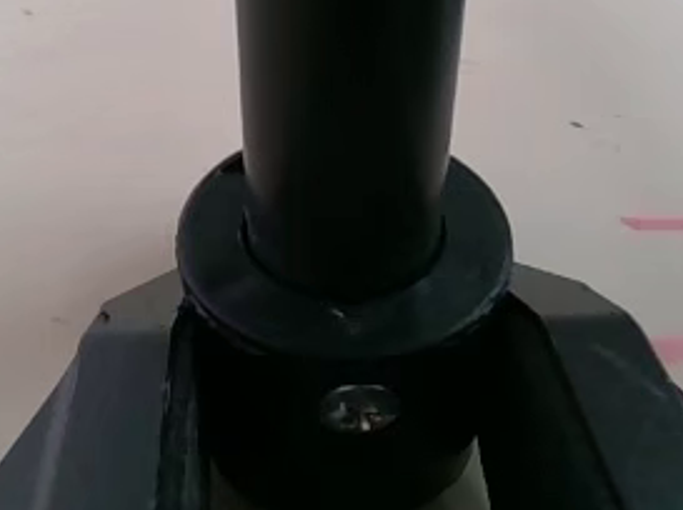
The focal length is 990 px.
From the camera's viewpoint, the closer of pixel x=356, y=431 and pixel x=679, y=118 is pixel x=356, y=431.
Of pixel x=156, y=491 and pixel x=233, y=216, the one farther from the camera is pixel x=233, y=216.
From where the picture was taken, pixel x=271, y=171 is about 74 millimeters away.
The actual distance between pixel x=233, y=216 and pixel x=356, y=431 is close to 21 millimeters.
